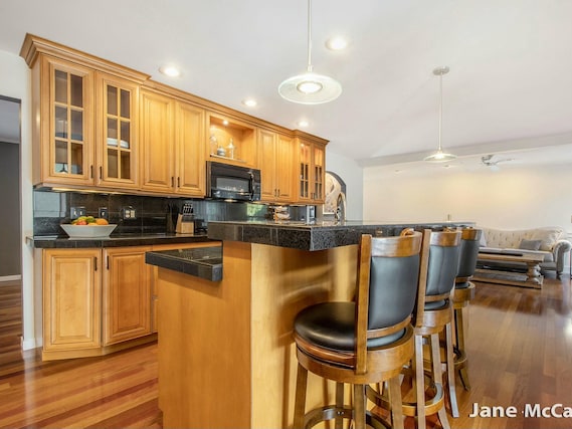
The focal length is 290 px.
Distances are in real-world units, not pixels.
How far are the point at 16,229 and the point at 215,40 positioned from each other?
529 cm

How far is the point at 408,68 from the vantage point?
120 inches

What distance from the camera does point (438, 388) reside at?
4.77 ft

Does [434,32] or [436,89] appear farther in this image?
[436,89]

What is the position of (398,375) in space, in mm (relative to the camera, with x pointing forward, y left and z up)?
(1042, -413, -587)

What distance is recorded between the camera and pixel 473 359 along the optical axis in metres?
2.35

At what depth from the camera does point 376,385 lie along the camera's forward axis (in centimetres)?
177

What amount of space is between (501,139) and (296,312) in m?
5.08

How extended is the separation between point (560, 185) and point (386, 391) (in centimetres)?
754

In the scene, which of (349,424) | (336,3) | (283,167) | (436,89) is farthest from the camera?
(283,167)

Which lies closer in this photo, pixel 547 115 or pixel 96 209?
pixel 96 209

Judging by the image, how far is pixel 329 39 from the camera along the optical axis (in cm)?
243

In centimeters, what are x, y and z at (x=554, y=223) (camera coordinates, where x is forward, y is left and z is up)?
(633, -609, -21)

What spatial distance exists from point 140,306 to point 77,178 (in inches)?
47.9

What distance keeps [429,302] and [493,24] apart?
254cm

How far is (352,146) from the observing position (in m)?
5.33

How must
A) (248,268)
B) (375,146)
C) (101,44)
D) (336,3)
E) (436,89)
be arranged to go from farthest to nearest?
(375,146), (436,89), (101,44), (336,3), (248,268)

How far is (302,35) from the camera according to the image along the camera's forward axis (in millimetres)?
2370

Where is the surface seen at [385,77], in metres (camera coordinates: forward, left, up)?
(3.22, -1.12, 1.54)

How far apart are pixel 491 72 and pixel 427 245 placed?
3208 millimetres

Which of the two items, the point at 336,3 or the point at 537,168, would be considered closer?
the point at 336,3

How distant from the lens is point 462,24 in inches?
94.1

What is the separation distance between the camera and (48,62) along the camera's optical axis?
7.80 feet
